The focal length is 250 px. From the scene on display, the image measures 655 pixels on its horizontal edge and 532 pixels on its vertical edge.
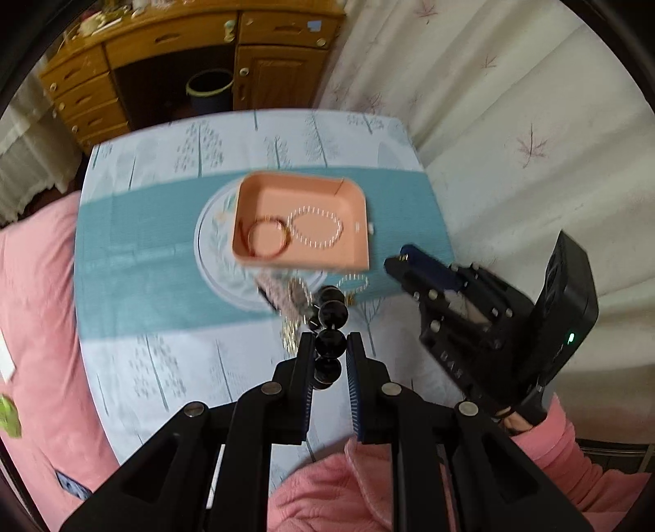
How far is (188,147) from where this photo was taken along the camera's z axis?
337 millimetres

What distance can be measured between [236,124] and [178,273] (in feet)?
0.909

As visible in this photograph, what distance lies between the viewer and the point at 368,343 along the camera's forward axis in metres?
0.362

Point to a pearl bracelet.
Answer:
[315, 231]

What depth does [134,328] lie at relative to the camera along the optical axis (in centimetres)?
27.2

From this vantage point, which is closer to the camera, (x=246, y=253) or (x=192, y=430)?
(x=192, y=430)

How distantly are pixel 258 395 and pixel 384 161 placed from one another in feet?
1.533

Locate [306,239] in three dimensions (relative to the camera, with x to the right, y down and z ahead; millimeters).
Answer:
(-28, -55, 361)

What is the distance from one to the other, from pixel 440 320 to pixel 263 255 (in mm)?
251

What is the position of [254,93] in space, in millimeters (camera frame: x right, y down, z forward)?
(-297, -763, 808)

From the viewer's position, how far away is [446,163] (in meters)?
0.406

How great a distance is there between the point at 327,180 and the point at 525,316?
301 mm

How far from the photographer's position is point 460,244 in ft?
1.438

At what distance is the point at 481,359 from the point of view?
13.6 cm

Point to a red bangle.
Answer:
(266, 242)

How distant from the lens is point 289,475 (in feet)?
0.952

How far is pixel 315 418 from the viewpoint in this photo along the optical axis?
32.0 cm

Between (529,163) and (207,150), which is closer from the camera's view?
(529,163)

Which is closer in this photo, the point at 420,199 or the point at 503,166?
the point at 503,166
